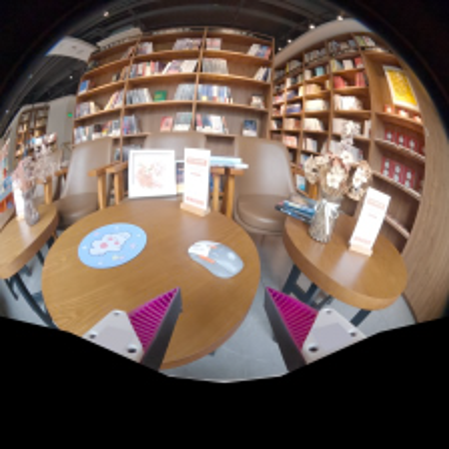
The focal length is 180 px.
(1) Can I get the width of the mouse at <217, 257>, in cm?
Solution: about 6cm
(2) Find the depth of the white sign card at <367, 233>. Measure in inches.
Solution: about 17in
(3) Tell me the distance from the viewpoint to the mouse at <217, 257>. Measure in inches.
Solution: about 14in
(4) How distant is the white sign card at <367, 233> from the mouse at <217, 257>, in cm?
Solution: about 50cm
